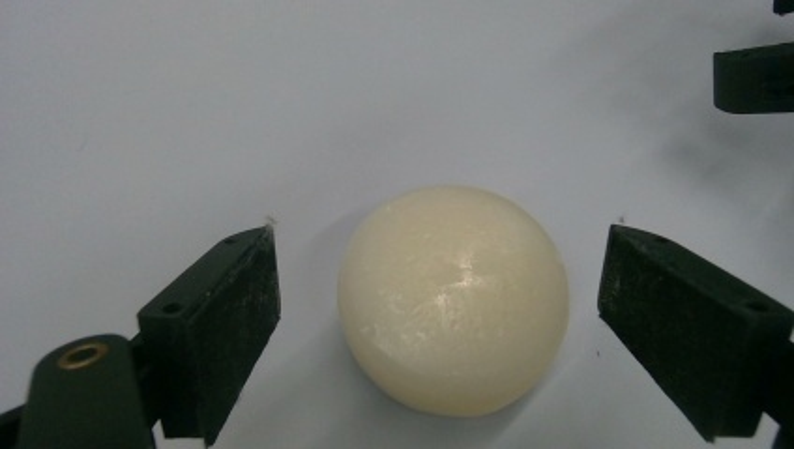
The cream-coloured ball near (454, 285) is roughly 63mm across.
